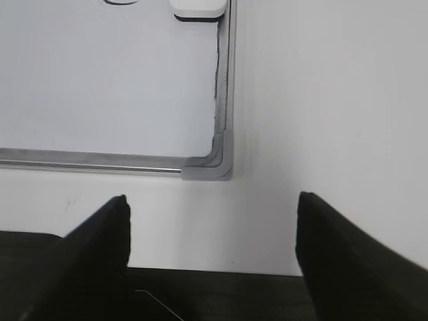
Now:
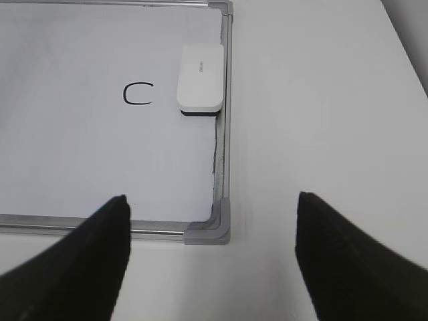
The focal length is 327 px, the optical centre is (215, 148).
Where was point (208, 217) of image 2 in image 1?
[209, 152]
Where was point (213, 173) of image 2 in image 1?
[215, 98]
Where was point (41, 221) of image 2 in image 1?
[22, 154]
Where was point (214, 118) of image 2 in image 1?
[216, 24]
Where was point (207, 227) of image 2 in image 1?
[207, 164]
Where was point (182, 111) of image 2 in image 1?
[176, 15]
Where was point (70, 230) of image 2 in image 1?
[55, 164]
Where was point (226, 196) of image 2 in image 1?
[229, 128]
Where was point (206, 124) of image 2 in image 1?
[206, 32]
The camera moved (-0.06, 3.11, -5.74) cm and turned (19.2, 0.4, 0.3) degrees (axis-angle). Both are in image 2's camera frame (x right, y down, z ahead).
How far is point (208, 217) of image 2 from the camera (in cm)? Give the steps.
In image 1: (209, 152)
Lens distortion: small
Without the rotation = (209, 152) rotated by (-19.2, -0.4, -0.3) degrees = (207, 266)
Disparity in y = 266 - 217 = 49 px
Pixels from centre = 266 - 148 = 118 px
Depth = (focal length * move down - pixels from centre * move ahead) / disparity = (327 * 3.11 - 118 * (-5.74)) / 49 = (1016.97 - (-677.32)) / 49 = 1694.29 / 49 = 34.6 cm
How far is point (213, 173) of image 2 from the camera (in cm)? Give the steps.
In image 1: (215, 98)
Lens distortion: small
Without the rotation = (215, 98) rotated by (-19.2, -0.4, -0.3) degrees = (213, 209)
Disparity in y = 209 - 173 = 36 px
Pixels from centre = 209 - 148 = 61 px
Depth = (focal length * move down - pixels from centre * move ahead) / disparity = (327 * 3.11 - 61 * (-5.74)) / 36 = (1016.97 - (-350.14)) / 36 = 1367.11 / 36 = 38.0 cm
